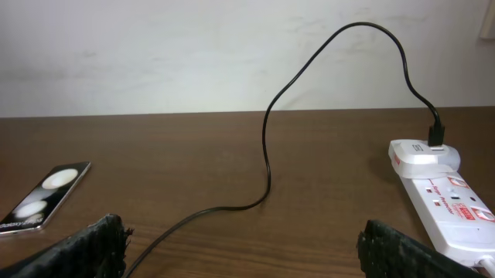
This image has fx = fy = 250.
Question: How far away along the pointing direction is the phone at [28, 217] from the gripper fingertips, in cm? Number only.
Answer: 21.2

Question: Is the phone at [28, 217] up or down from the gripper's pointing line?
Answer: down

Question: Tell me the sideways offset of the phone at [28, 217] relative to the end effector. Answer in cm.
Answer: left: 32.3

